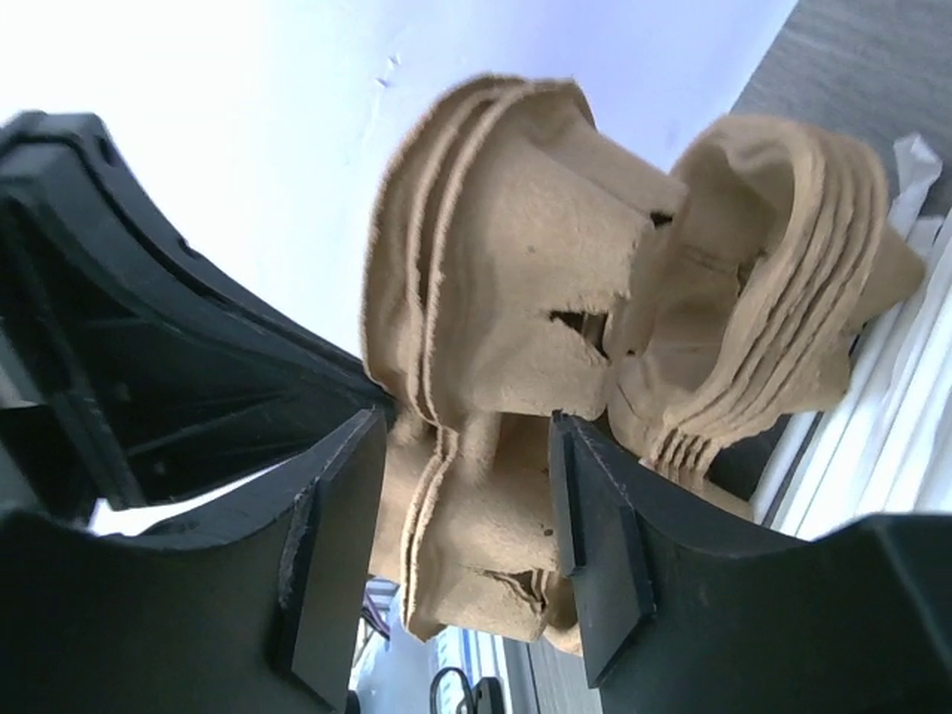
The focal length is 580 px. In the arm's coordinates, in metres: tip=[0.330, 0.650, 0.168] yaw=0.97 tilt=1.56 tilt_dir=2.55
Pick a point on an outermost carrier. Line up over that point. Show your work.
Outermost carrier: at (507, 296)
Spot straight below the gripper: (846, 515)
Error right in the picture: about 0.019 m (measured in the arm's xy plane; from this camera angle, the point appears left of the landing spot)
Error up in the picture: about 0.031 m
Picture right, in the arm's axes = (cos(yaw), sin(yaw)) = (cos(0.97), sin(0.97)) = (0.565, 0.825)
Picture up, in the arm's axes = (-sin(yaw), cos(yaw)) = (-0.825, 0.565)
Move = error right * picture right + error up * picture up = 0.019 * (0.565, 0.825) + 0.031 * (-0.825, 0.565) = (-0.015, 0.033) m
Target = tip + move = (0.330, 0.650) + (-0.015, 0.033) = (0.315, 0.683) m
Length of the move = sqrt((-0.015)^2 + 0.033^2) = 0.036 m
Lined up before the move (within 0.02 m)? 0.036 >= 0.02, so no
